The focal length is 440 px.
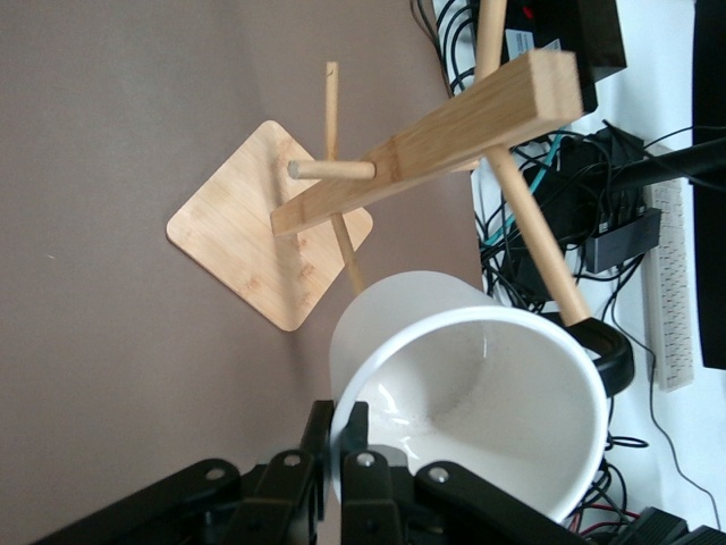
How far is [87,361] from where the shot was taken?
1.223 ft

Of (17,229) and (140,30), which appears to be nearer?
(17,229)

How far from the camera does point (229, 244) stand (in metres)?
0.428

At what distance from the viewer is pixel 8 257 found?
1.151ft

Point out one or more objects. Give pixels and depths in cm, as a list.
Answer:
- peg (533,227): 17.0 cm

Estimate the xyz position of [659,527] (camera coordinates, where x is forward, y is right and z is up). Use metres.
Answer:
(0.690, 0.463, -0.395)

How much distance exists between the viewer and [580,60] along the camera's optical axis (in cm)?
56.3

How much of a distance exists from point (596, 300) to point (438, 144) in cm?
61.8

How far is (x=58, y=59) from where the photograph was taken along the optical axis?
374 millimetres

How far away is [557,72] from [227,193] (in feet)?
1.112

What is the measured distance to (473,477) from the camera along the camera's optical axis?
110 millimetres

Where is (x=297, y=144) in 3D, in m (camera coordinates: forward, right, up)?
(0.465, -0.073, 0.140)

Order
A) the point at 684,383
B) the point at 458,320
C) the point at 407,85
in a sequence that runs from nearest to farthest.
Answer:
the point at 458,320 < the point at 407,85 < the point at 684,383

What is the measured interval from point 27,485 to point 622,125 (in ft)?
3.017

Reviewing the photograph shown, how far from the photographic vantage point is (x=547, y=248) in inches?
6.57

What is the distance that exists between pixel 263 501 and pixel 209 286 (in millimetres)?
356

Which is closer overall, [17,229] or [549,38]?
[17,229]

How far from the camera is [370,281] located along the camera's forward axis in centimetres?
50.7
